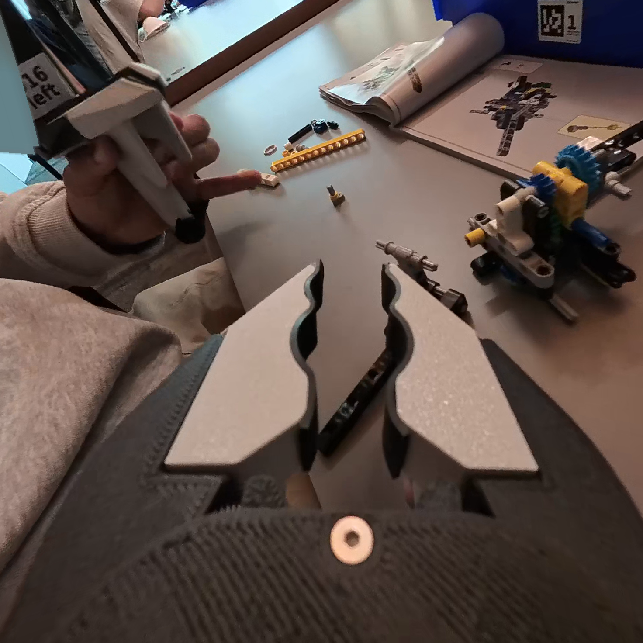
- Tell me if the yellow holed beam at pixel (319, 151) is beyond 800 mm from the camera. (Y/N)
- N
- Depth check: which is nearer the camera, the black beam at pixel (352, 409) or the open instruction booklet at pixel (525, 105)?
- the black beam
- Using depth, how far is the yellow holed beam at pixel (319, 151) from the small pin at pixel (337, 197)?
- 92 mm
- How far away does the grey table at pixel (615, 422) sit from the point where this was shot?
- 127 mm
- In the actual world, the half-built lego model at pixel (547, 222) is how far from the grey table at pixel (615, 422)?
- 83 mm
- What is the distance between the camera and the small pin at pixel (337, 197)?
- 280 mm
